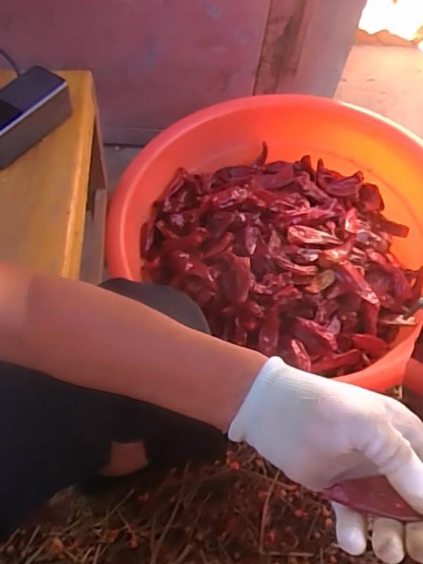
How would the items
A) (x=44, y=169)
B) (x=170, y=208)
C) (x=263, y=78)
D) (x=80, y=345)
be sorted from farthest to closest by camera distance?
1. (x=263, y=78)
2. (x=170, y=208)
3. (x=44, y=169)
4. (x=80, y=345)

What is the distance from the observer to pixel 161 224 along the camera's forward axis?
85.8cm

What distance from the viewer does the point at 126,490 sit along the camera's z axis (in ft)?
2.442

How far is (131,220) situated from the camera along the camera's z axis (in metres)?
0.828

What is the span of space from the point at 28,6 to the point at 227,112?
38.8cm

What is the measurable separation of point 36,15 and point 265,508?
89.6 centimetres

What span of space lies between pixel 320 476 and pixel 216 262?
50.1cm

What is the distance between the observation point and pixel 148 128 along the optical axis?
1.057 m

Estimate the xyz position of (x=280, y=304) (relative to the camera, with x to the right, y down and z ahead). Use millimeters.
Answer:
(104, 33, 727)

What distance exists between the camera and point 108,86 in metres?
0.969

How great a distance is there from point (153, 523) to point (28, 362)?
44.2 centimetres

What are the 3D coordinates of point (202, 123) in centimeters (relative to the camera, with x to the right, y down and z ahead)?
(-1.6, -29.6, 89.3)

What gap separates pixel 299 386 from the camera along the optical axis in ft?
1.003

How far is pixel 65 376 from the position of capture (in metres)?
0.384

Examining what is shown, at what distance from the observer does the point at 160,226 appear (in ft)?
2.813

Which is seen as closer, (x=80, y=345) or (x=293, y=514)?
(x=80, y=345)

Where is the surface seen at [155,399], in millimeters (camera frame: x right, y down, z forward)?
(-42, 88, 360)

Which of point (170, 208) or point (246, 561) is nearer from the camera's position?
point (246, 561)

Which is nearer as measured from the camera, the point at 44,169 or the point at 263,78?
the point at 44,169

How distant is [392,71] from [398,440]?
120.8 centimetres

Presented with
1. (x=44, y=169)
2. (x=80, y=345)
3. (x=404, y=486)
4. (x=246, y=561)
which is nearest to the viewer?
(x=404, y=486)

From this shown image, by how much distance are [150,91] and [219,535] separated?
2.685 feet

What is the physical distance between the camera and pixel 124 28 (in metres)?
0.870
